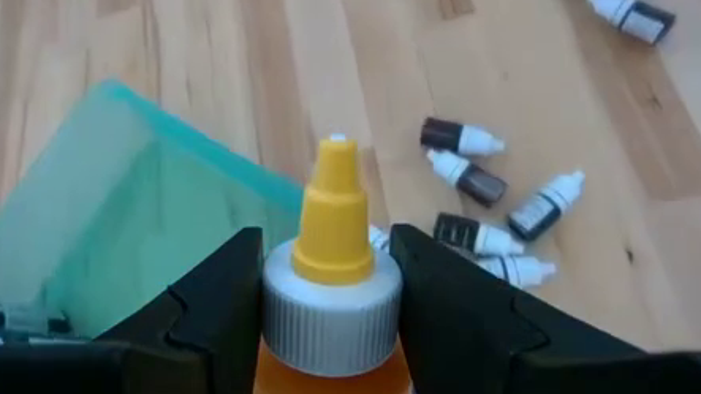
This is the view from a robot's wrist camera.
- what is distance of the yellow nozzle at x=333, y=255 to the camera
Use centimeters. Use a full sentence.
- From the lens, the yellow nozzle at x=333, y=255 is about 8.9 centimeters away.
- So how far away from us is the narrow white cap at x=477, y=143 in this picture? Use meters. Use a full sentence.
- Looking through the camera, the narrow white cap at x=477, y=143 is about 0.304 meters away.
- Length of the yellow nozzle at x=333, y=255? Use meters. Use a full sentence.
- Lengthwise, the yellow nozzle at x=333, y=255 comes in at around 0.026 meters.
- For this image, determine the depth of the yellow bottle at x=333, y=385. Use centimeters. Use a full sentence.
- Looking through the camera, the yellow bottle at x=333, y=385 is about 9.0 centimeters away.
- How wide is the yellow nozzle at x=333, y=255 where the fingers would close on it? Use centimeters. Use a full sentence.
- The estimated width of the yellow nozzle at x=333, y=255 is 1.1 centimeters.
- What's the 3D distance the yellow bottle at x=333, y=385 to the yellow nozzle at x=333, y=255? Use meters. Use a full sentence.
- The straight-line distance between the yellow bottle at x=333, y=385 and the yellow nozzle at x=333, y=255 is 0.023 meters.
